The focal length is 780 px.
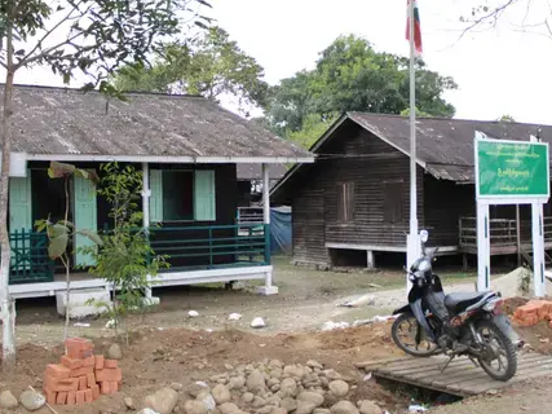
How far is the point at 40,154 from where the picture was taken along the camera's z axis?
518 inches

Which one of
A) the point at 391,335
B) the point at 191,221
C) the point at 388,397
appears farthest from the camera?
the point at 191,221

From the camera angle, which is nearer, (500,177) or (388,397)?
(388,397)

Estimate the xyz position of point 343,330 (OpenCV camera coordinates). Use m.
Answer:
(0.87, 1.59, 10.04)

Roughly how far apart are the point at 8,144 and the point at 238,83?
1159 inches

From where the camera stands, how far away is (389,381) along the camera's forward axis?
7.62m

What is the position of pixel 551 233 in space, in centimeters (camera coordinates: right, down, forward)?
(833, 81, 2305)

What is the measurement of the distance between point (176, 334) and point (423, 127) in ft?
54.4

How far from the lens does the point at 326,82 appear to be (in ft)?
125

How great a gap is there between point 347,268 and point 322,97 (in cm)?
1647

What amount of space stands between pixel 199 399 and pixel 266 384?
0.79 m

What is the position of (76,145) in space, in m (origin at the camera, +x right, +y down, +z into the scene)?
(-3.47, -1.08, 13.86)

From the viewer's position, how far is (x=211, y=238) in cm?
1561

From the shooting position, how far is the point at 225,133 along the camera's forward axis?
54.0ft

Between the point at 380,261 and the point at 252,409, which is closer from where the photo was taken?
the point at 252,409

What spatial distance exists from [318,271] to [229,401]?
16.9 metres

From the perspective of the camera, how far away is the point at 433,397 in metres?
7.50

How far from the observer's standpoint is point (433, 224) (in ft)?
70.2

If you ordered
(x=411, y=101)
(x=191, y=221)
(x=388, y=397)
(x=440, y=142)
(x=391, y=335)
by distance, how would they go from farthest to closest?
(x=440, y=142), (x=191, y=221), (x=411, y=101), (x=391, y=335), (x=388, y=397)

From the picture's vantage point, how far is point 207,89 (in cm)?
3536

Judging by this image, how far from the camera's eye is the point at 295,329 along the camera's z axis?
11.9 meters

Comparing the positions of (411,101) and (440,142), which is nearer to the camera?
(411,101)

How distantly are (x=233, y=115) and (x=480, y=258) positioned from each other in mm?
9265
